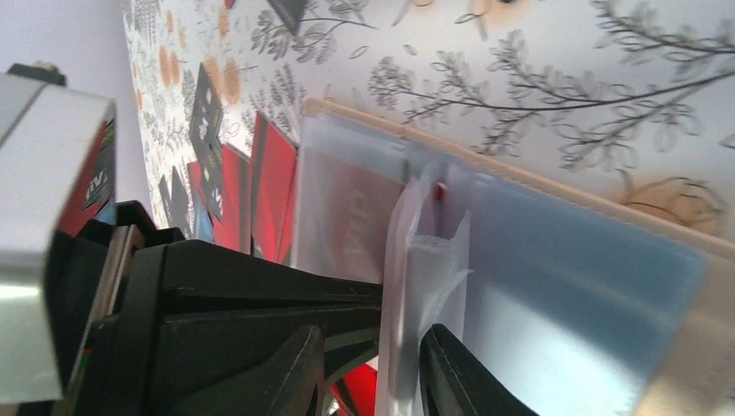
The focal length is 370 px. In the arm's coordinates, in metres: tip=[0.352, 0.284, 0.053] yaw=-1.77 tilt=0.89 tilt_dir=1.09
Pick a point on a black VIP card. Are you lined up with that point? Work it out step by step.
Black VIP card: pixel (207, 106)
Going straight down, the gripper lands at: (410, 328)
Error right in the image ≈ -0.254 m
Error up in the image ≈ 0.073 m
Image right, in the arm's axes = (cos(yaw), sin(yaw)) = (cos(-1.77), sin(-1.77)) = (-0.198, -0.980)
Image up, in the arm's axes = (-sin(yaw), cos(yaw)) = (0.980, -0.198)
Move = error right · image right + error up · image up = -0.254 · (-0.198, -0.980) + 0.073 · (0.980, -0.198) = (0.122, 0.234) m
New position = tip + move = (0.352, 0.284) + (0.122, 0.234) = (0.474, 0.518) m
Length of the move = √(0.122² + 0.234²) = 0.264 m
Lined up (within 0.02 m)? 0.264 ≥ 0.02, so no
